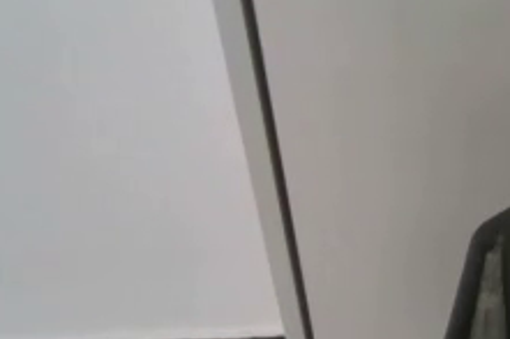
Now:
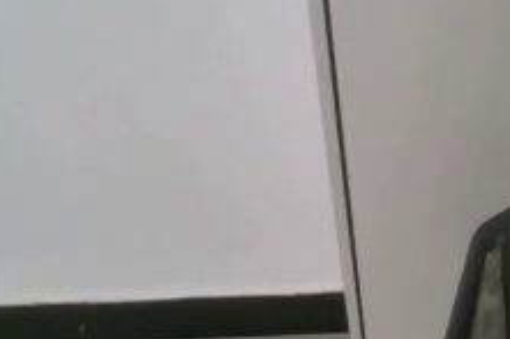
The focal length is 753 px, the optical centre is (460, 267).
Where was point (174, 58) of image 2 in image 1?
[50, 8]
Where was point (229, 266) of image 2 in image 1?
[159, 302]
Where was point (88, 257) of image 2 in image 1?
out of view
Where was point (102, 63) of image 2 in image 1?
out of view
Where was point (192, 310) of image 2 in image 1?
out of view
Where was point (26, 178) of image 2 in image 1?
out of view
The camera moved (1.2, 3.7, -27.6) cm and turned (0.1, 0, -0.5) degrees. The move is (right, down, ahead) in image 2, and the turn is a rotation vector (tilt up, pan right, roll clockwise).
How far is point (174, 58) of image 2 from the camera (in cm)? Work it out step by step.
Match in image 1: (50, 8)
Lens distortion: small
Without the rotation = (50, 8) rotated by (-0.1, 0, 0.5) degrees = (53, 6)
Disparity in x = 53 − 174 = -121 px
Pixels from centre = 53 − 460 = -407 px
Depth = (focal length × move right − pixels from centre × move ahead) ÷ disparity = (753 × 1.2 − (-407) × (-27.6)) ÷ (-121) = (903.6 − 11233.2) ÷ (-121) = -10329.6 ÷ (-121) = 85.4 cm
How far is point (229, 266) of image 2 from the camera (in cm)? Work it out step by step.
Match in image 1: (159, 302)
Lens distortion: small
Without the rotation = (159, 302) rotated by (-0.1, 0, 0.5) degrees = (159, 301)
Disparity in x = 159 − 229 = -70 px
Pixels from centre = 159 − 460 = -301 px
Depth = (focal length × move right − pixels from centre × move ahead) ÷ disparity = (753 × 1.2 − (-301) × (-27.6)) ÷ (-70) = (903.6 − 8307.6) ÷ (-70) = -7404 ÷ (-70) = 105.8 cm
